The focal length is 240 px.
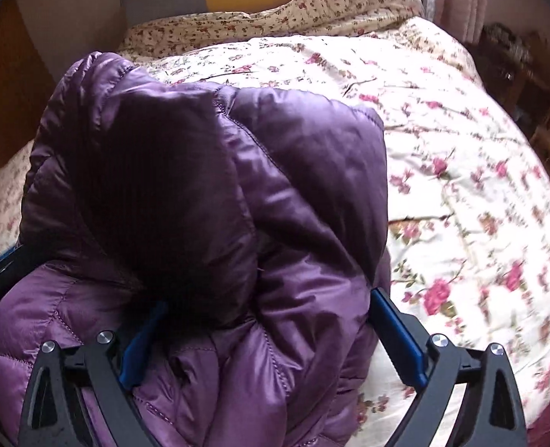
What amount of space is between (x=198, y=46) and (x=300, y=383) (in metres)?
1.10

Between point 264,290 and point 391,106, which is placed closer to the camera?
point 264,290

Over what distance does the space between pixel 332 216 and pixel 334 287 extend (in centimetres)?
2.8

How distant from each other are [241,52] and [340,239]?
44.1 centimetres

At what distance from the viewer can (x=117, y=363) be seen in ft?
0.19

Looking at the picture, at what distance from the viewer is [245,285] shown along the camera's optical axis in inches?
3.54

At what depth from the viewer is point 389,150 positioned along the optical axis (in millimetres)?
202

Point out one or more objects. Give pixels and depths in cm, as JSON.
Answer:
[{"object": "bedspread", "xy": [465, 162], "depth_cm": 18.9}]

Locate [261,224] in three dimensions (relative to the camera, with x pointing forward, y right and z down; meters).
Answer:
(0.091, -0.005, 0.000)

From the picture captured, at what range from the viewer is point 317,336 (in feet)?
0.26

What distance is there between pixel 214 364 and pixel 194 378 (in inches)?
0.41

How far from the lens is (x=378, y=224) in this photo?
3.89 inches

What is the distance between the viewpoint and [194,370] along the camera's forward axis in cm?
7.5

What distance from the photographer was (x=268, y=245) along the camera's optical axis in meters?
0.09

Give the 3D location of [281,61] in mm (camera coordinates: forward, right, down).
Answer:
(315, 11, -255)

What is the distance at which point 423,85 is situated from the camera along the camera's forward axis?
10.42 inches

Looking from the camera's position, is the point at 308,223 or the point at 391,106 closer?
the point at 308,223

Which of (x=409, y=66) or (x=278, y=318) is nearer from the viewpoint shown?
(x=278, y=318)
